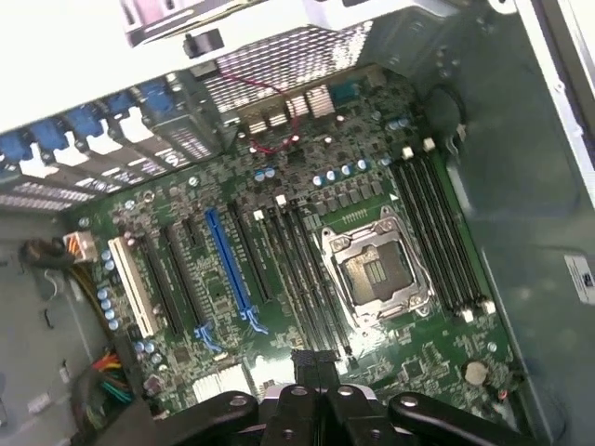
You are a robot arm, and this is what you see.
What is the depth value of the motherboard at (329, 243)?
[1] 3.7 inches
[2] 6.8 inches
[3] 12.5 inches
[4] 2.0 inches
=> 3
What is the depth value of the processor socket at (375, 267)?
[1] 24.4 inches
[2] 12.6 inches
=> 2
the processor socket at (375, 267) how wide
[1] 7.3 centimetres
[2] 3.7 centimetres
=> 1
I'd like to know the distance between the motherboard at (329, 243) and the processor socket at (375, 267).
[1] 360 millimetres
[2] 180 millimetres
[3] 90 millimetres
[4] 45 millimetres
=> 4
